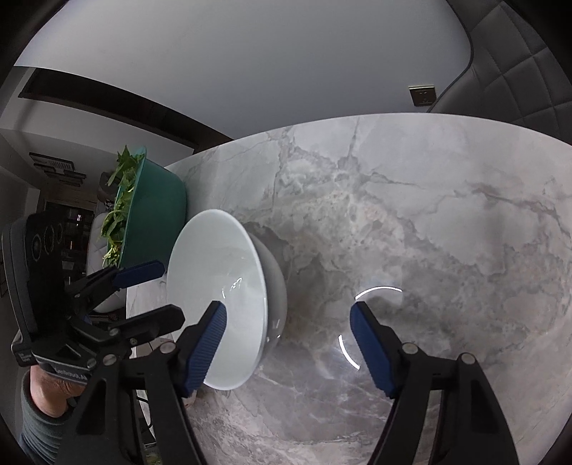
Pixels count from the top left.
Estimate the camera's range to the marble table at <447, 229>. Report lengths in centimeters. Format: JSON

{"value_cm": 9.7}

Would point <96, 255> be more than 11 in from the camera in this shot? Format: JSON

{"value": true}

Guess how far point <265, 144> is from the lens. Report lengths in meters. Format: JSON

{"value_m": 0.192}

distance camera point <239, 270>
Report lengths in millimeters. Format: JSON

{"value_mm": 171}

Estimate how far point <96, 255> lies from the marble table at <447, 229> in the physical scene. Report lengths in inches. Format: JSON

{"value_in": 41.6}

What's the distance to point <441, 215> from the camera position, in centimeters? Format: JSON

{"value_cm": 10.0}

